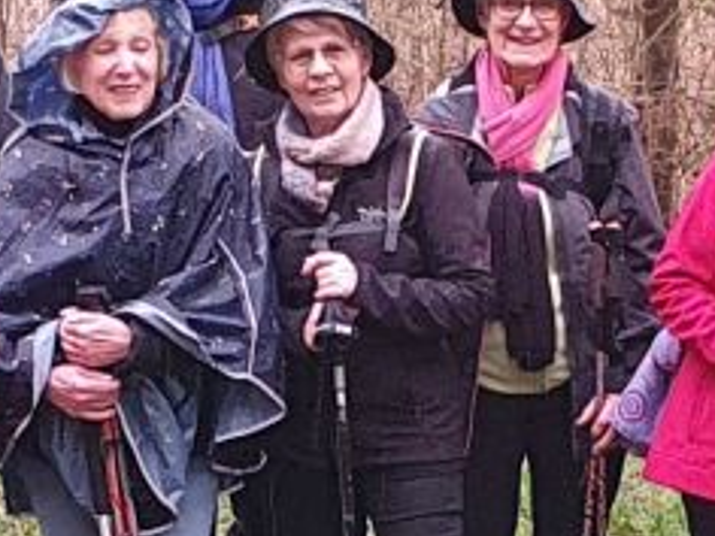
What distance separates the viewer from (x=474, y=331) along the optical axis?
6119 millimetres

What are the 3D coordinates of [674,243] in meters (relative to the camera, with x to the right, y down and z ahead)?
(0.45, -0.03, 6.11)

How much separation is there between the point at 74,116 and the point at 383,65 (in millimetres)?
518

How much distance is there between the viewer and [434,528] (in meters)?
6.21

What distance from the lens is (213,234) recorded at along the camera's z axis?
5.96 meters

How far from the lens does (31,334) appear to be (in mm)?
5972

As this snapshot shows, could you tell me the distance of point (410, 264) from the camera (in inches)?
238

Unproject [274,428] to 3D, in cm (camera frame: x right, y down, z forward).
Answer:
(-12, 23, 631)

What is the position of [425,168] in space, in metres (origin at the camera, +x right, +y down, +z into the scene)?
(0.10, -0.14, 6.07)

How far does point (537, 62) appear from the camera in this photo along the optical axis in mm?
6193

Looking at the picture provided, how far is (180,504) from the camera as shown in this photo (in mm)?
6111

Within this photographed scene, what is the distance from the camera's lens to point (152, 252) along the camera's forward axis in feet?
19.6

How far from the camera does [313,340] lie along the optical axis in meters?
6.05
